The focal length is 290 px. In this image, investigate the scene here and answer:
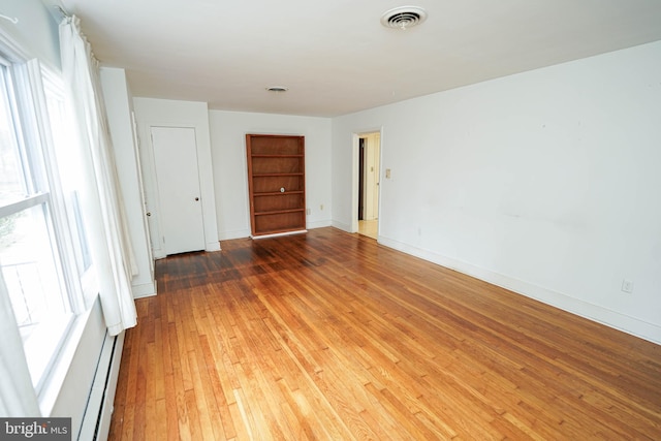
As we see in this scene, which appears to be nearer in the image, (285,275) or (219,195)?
(285,275)

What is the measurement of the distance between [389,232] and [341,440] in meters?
3.81

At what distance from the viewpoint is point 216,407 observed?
1782 mm

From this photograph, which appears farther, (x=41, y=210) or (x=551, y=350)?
(x=551, y=350)

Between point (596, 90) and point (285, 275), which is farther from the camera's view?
point (285, 275)

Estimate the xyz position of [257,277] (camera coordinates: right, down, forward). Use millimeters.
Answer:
(-961, 750, 3768)

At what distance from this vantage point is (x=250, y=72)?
2938mm

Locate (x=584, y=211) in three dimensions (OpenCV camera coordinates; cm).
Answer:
(242, -9, 272)

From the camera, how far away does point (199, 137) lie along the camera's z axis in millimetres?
4555

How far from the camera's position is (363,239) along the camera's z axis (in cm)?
562

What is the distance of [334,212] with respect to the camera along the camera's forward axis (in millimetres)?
6625

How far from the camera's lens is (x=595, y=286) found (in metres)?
2.70

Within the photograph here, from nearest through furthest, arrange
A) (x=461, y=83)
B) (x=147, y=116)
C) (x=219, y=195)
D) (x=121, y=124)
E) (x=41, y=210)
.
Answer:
(x=41, y=210)
(x=121, y=124)
(x=461, y=83)
(x=147, y=116)
(x=219, y=195)

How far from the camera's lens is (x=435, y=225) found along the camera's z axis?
424cm

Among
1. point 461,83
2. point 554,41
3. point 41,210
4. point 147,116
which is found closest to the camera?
point 41,210

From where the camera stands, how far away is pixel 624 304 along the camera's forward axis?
2.54 metres

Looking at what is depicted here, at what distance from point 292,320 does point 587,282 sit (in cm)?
286

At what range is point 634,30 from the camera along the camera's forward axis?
204 cm

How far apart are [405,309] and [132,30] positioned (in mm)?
3268

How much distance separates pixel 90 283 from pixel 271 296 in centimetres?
161

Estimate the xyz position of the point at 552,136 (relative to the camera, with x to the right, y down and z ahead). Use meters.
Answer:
(2.23, -0.84, 2.88)

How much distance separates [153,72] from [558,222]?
14.5 ft

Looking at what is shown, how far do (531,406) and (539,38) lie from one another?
8.51 feet
